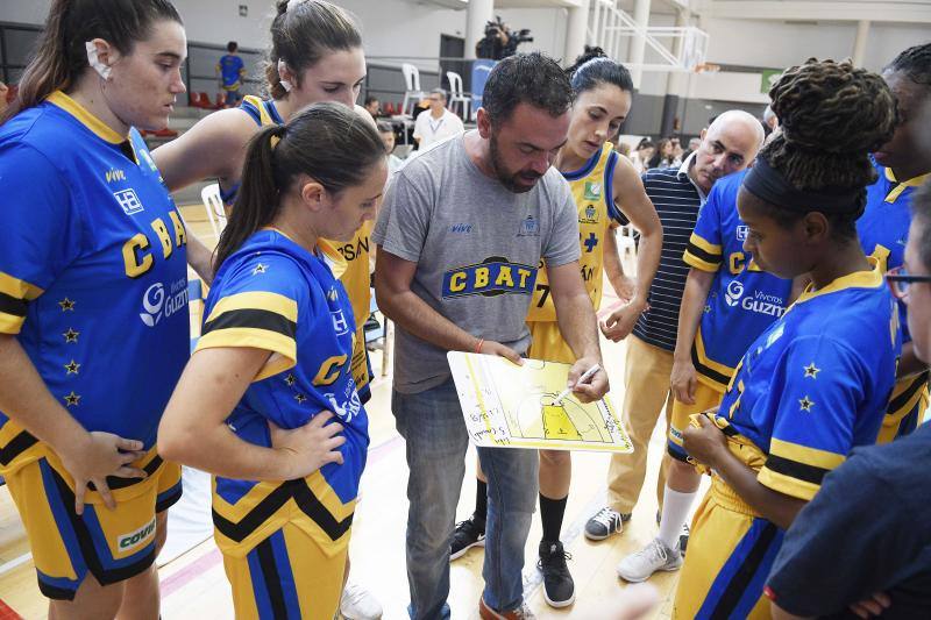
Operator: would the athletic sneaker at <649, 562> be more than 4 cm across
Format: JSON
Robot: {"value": true}
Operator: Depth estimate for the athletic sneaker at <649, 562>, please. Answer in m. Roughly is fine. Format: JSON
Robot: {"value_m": 2.70}
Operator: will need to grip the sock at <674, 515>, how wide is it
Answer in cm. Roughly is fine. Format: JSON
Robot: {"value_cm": 8}
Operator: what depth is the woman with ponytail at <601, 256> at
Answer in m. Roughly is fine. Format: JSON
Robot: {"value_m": 2.67}
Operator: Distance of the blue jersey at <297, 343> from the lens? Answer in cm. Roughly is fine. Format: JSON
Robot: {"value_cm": 153}
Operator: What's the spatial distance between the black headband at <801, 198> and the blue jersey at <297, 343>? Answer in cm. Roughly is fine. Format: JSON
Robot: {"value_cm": 96}
